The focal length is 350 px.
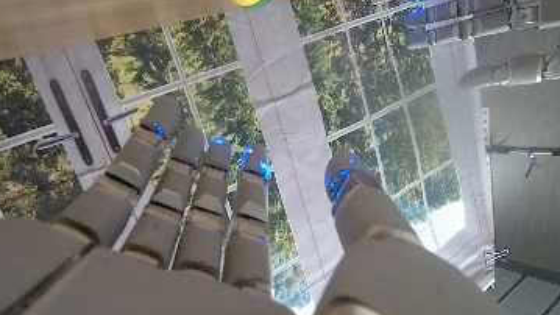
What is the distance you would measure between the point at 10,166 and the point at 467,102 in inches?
43.38

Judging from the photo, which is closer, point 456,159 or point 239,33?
point 239,33

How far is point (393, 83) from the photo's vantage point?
899mm

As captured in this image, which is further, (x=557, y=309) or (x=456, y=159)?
(x=557, y=309)

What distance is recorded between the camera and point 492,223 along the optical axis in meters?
1.153

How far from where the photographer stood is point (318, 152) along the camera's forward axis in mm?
782

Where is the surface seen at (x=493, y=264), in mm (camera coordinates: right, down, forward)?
(695, 328, 1169)

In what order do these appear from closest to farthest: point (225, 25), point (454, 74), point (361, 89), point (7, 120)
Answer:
1. point (7, 120)
2. point (225, 25)
3. point (361, 89)
4. point (454, 74)

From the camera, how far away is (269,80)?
2.335ft

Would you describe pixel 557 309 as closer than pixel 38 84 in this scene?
No

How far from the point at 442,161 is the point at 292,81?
52.7 cm

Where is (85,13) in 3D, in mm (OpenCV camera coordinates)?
(-225, -152, 399)

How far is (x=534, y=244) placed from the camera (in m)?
2.123

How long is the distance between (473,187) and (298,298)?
663 millimetres

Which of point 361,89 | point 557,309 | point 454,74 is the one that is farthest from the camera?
point 557,309

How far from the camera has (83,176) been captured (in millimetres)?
538

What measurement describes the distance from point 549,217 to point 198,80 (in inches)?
85.28

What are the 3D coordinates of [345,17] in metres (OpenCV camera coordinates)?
(0.141, -0.282, 0.812)

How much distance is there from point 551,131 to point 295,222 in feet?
5.637

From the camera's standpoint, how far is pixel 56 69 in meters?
0.516

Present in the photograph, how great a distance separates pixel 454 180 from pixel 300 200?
539 mm

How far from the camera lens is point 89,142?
21.33 inches

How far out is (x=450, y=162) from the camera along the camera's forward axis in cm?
102.8
